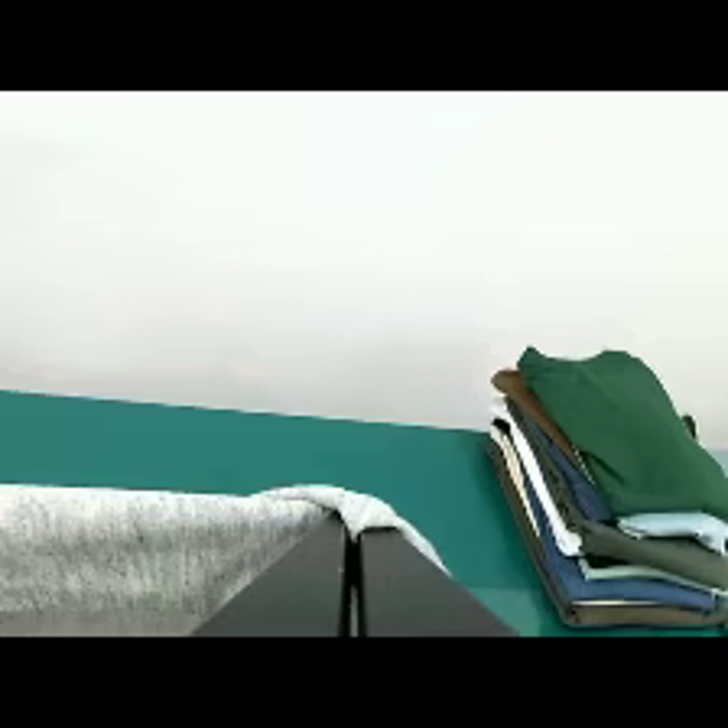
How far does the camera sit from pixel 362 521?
148 millimetres

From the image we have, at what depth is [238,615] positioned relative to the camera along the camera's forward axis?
0.358ft

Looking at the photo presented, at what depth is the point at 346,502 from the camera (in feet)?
0.522

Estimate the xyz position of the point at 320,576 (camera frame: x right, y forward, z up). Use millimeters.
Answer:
(1, 123, -28)

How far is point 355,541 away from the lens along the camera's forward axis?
14.1 centimetres

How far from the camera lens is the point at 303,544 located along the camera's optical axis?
5.39 inches

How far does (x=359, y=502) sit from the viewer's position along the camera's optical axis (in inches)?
6.25

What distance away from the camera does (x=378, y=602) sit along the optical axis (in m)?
0.113

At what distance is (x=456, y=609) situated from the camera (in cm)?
11.0

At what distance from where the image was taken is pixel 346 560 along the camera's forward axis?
0.134 m
